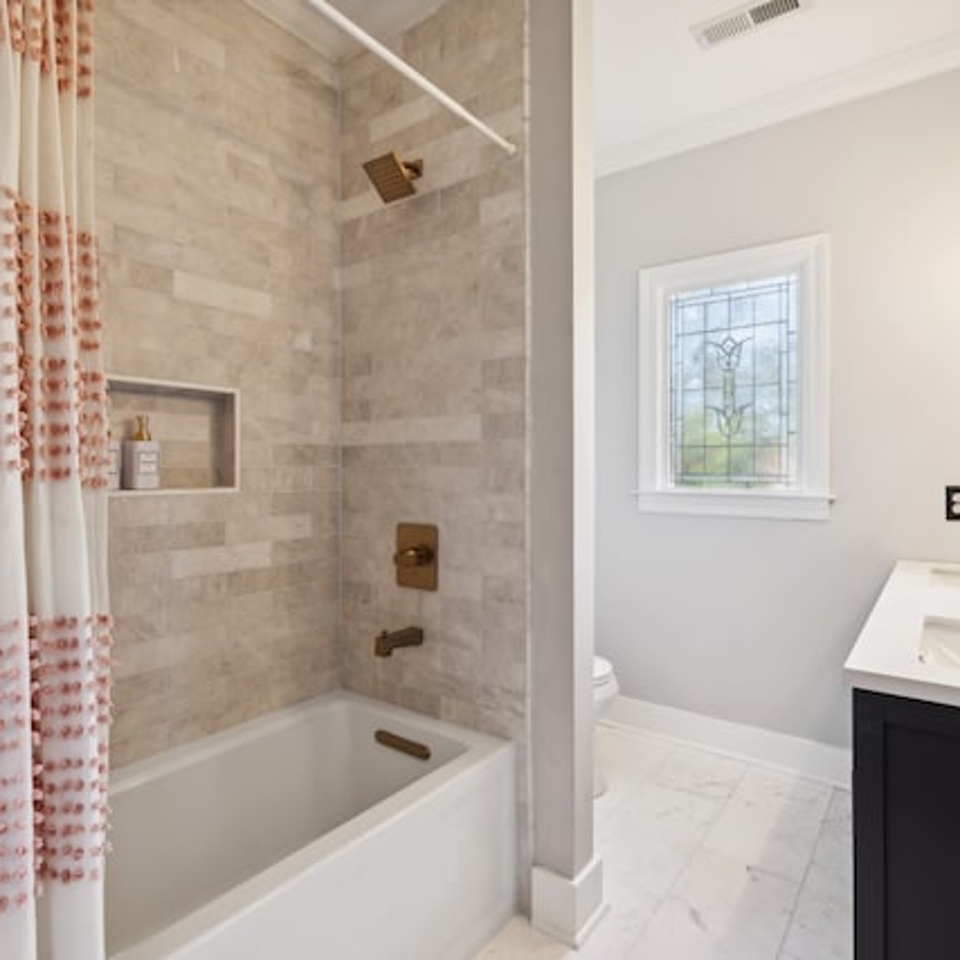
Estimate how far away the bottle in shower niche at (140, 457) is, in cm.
152.6
